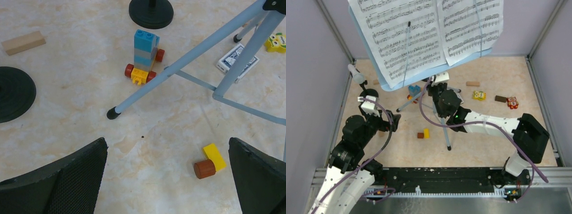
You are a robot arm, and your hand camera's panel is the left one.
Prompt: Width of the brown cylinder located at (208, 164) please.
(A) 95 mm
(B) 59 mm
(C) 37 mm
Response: C

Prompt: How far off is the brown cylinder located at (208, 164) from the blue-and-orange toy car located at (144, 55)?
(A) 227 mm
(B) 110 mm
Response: A

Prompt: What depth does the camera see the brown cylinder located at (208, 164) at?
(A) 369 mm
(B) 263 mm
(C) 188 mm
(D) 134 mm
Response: A

